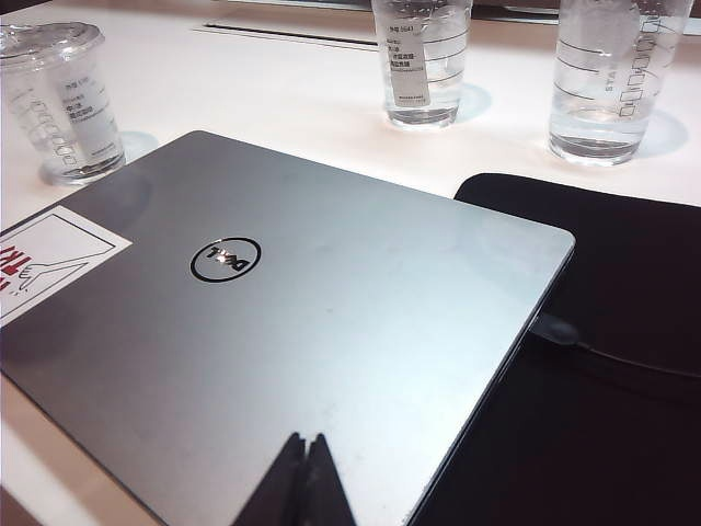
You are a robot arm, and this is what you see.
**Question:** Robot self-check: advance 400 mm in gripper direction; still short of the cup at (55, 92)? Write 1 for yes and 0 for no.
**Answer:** 0

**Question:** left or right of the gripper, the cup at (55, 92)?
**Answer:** left

